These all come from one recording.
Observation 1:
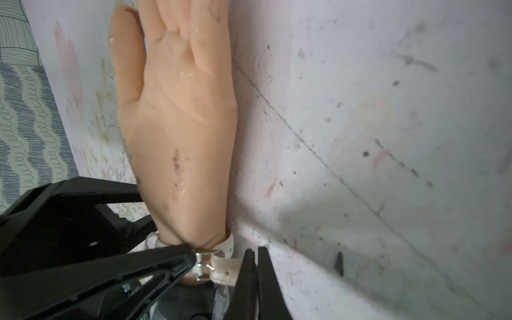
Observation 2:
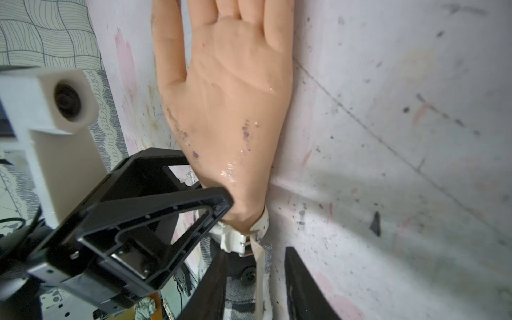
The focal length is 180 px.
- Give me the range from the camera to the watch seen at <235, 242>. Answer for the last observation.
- 0.129 m
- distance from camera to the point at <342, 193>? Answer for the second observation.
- 0.097 m
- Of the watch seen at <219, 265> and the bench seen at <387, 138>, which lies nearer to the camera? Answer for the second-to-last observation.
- The bench
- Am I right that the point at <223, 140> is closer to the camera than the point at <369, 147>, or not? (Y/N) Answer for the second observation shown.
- N
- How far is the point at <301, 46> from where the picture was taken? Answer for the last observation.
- 0.092 m
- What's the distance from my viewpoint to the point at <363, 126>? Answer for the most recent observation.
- 0.082 m
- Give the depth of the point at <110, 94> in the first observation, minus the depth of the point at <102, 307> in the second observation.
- 0.100 m
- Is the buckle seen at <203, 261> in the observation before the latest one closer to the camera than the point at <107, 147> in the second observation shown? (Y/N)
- Y
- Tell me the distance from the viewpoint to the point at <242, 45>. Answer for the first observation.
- 0.088 m
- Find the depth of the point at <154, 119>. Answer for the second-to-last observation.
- 0.090 m
